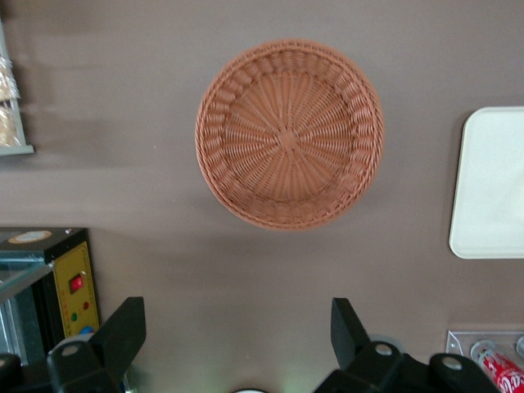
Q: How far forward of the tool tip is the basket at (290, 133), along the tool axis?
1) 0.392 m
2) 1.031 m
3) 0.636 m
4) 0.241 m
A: 1) 0.392 m
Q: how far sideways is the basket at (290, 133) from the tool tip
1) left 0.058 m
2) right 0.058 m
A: 2) right 0.058 m
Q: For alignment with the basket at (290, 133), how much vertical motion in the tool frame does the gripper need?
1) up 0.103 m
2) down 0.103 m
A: 1) up 0.103 m
